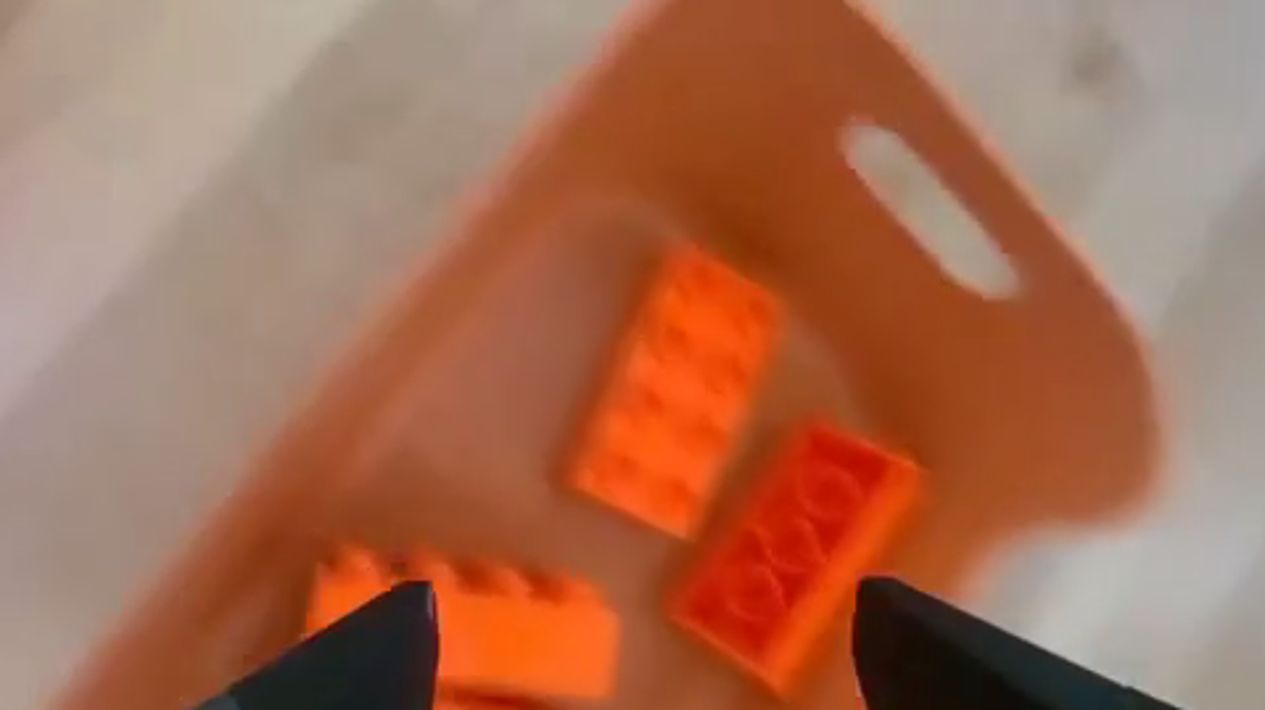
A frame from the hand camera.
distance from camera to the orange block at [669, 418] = 0.19 m.
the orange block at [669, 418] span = 0.06 m.
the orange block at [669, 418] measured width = 0.03 m.
